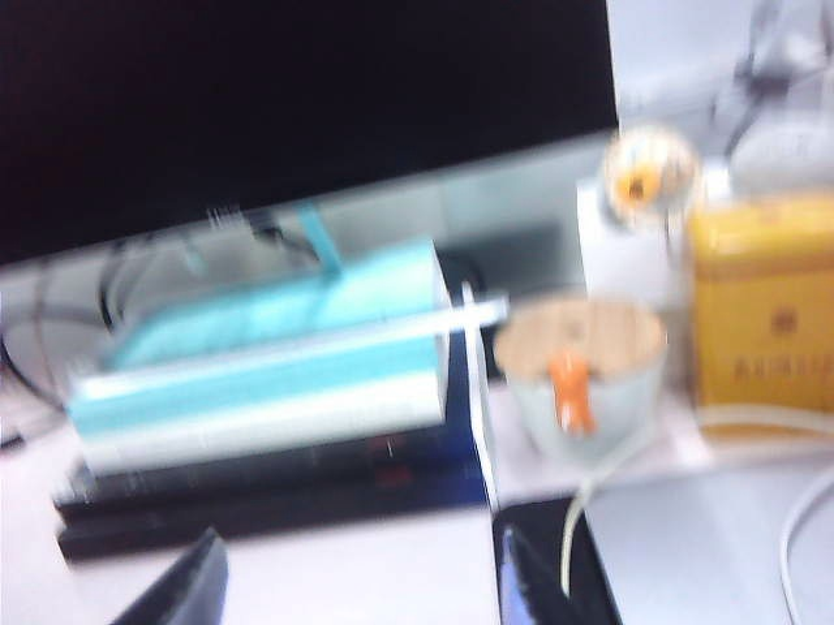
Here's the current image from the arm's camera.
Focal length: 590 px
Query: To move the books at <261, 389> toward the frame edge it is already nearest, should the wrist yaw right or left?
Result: Right
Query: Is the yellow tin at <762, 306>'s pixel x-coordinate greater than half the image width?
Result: Yes
